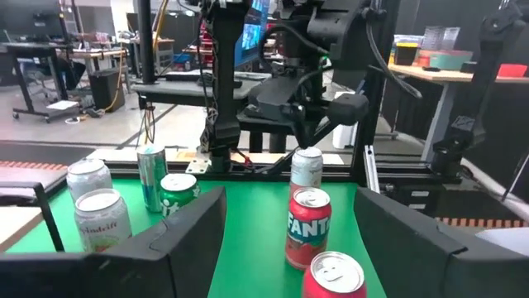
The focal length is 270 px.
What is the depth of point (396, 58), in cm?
245.1
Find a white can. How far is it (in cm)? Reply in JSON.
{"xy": [102, 213], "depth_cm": 36.2}
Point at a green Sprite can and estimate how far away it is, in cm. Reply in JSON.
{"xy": [180, 189], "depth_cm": 41.2}
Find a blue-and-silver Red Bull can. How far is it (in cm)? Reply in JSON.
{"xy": [151, 152], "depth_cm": 51.1}
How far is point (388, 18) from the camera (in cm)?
55.6
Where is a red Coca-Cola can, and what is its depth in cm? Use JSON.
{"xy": [333, 277], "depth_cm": 27.1}
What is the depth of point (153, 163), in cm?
51.6
